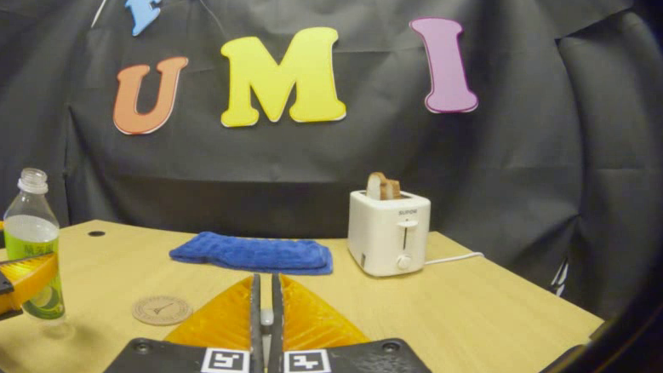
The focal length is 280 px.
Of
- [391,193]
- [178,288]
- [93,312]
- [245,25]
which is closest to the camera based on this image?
[93,312]

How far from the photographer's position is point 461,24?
0.581 metres

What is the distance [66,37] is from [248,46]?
0.879 meters

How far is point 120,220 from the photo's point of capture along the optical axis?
2.495ft

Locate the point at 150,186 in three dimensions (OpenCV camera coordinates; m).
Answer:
(-0.554, 0.016, 0.720)

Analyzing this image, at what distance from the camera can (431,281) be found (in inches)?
18.10

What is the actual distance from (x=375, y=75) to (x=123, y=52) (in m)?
0.950

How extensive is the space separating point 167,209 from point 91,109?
55.5cm

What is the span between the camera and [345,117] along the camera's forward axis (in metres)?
0.685

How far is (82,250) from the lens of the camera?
45.9 centimetres

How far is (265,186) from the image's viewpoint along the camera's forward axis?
71.1 cm

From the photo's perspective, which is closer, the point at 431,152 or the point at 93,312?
the point at 93,312

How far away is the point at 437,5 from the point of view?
1.954ft

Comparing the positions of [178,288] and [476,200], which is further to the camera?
[476,200]

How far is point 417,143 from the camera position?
0.669 metres

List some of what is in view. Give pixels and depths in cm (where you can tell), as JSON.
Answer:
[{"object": "white teapot lid", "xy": [265, 316]}, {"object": "round coaster", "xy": [162, 309], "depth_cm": 31.6}, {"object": "folded blue cloth", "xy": [255, 253], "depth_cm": 58.7}, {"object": "white toaster", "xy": [387, 230], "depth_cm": 47.8}, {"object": "bottle", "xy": [31, 243]}]

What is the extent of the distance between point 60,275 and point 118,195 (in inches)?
19.71

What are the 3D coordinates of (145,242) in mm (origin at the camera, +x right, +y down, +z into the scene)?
(-491, 192, 612)
